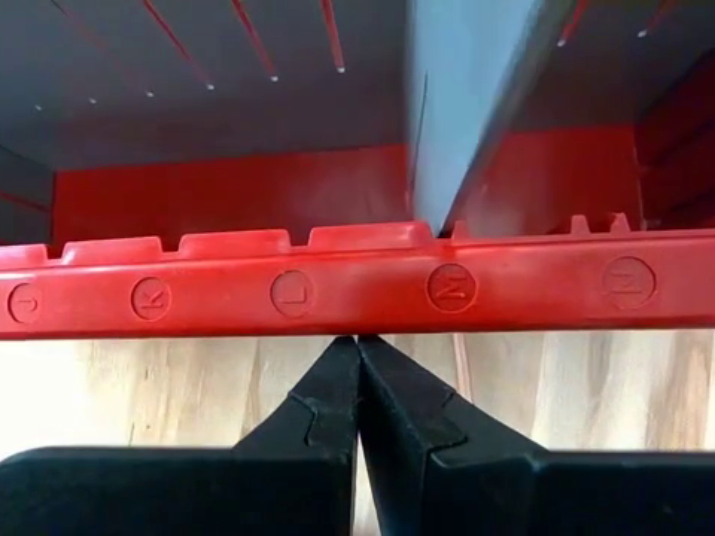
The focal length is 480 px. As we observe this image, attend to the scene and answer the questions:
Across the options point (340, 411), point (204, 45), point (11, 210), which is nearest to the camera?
point (340, 411)

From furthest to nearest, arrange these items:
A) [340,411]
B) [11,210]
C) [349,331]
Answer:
[11,210]
[349,331]
[340,411]

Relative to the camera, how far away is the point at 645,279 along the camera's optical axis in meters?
0.100

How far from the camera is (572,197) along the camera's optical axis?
0.951ft

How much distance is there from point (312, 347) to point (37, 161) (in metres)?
0.229

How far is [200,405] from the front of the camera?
0.311 m

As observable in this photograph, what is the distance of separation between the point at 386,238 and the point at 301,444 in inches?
2.26

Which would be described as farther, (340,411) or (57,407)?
(57,407)

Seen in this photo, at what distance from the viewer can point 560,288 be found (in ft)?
0.330

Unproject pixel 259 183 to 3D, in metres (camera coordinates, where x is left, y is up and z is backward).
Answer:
(0.064, 0.054, -0.309)

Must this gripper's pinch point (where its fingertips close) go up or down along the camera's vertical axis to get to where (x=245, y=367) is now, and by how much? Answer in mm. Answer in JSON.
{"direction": "down", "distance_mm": 45}

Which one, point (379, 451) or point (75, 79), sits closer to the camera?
point (379, 451)

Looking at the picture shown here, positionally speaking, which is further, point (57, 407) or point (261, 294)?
point (57, 407)

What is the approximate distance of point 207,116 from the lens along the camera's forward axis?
10.46 inches

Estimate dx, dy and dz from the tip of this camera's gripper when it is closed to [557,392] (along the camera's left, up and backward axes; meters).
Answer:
(-0.118, -0.054, -0.186)

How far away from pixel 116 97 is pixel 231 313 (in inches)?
7.84

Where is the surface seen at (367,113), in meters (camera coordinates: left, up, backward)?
(-0.005, 0.084, -0.266)

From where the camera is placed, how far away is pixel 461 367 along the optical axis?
0.986 ft

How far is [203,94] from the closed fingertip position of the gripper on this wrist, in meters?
0.191

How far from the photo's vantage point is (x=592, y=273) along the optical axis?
101 mm

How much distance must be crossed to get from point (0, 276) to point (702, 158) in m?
0.281

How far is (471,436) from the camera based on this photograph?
0.202 ft

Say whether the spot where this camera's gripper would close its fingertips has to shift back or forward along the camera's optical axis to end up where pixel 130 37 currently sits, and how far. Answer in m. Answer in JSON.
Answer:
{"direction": "forward", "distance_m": 0.090}

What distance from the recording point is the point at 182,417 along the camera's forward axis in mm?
311

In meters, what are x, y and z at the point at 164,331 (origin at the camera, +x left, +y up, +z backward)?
(0.043, -0.014, -0.104)

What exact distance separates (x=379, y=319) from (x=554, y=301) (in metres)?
0.035

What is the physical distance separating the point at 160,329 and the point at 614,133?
283 mm
